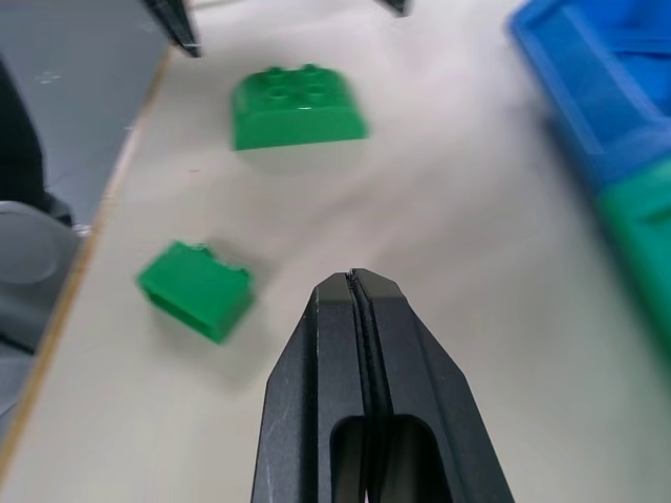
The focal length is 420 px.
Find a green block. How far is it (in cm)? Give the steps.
Location: (306, 105)
Opposite edges: (232, 110), (354, 99)
Span in pixels = sqrt((354 - 232)^2 + (110 - 99)^2) = 122 px
Physical span: about 5.7 cm
Distance = focal length * physical span / span in pixels = 420 * 5.7 / 122 = 19.6 cm
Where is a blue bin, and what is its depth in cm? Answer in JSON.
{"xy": [600, 52], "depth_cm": 16.3}
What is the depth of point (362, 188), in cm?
18.5
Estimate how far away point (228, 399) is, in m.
0.131
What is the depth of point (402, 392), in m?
0.061
